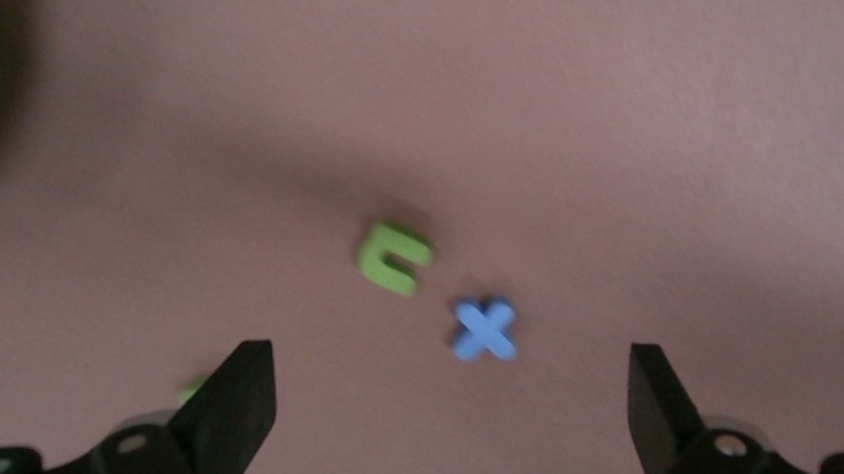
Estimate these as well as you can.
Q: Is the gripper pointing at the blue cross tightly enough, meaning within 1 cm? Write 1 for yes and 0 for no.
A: 0
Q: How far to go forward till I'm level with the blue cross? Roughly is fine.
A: 8 cm
